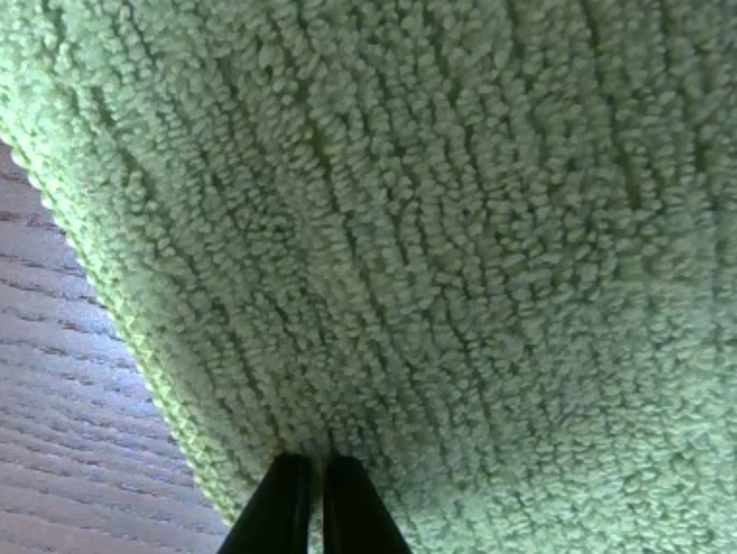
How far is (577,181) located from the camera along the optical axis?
0.075 meters

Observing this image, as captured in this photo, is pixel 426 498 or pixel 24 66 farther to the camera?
pixel 426 498

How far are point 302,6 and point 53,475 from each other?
80 mm

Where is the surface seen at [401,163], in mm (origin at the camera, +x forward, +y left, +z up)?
(73, -4, 13)

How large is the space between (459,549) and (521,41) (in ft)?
0.247

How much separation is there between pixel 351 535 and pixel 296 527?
0.010 metres

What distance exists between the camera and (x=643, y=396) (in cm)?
8.9

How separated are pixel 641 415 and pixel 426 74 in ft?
0.182

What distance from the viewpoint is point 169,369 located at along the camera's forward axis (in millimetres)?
84

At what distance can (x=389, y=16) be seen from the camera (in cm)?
6.6

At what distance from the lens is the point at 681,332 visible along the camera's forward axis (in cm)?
8.6

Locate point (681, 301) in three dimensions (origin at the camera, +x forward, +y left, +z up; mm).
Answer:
(83, -39, -3)

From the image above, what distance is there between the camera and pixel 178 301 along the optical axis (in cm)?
7.9

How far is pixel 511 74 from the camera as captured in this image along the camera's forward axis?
0.229 ft

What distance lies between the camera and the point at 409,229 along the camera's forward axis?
77 mm

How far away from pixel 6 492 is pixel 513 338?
0.083 meters

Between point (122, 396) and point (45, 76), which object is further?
point (122, 396)

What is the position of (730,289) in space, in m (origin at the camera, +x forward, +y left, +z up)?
(0.082, -0.045, -0.002)

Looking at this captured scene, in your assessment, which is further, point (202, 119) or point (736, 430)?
point (736, 430)

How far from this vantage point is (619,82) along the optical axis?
0.232 ft

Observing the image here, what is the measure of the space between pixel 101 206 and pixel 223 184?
0.050 ft
